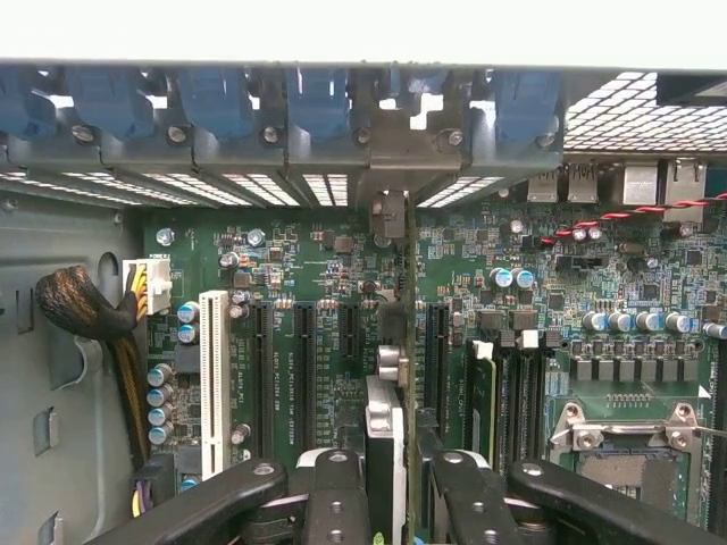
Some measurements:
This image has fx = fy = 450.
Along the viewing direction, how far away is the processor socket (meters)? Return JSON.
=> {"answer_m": 0.215}
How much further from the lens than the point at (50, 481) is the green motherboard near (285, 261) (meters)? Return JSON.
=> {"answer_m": 0.053}
